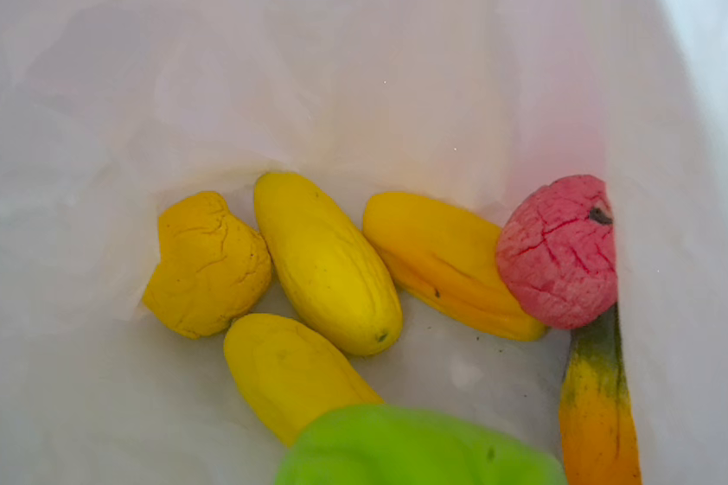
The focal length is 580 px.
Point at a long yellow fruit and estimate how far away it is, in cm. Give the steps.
Pixel: (431, 240)
Opposite edges: (436, 309), (481, 218)
Size in pixels = √((481 - 436)² + (309 - 218)²) = 102 px
Actual size ≈ 5.5 cm
Distance from the camera = focal length · actual size / size in pixels = 580 · 5.5 / 102 = 31.3 cm
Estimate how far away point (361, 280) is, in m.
0.32
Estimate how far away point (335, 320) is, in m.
0.31
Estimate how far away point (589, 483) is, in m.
0.28
